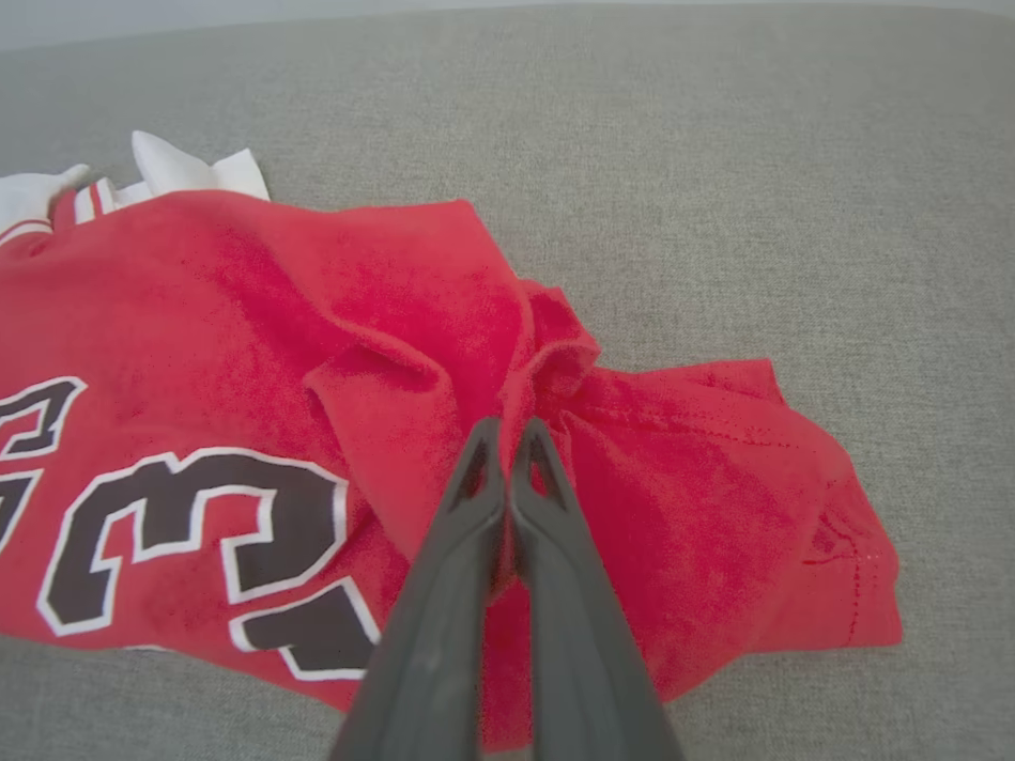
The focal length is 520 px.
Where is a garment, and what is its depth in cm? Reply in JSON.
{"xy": [214, 313], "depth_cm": 16.1}
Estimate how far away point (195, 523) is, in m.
0.128
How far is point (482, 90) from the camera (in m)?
0.248
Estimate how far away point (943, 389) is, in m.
0.169
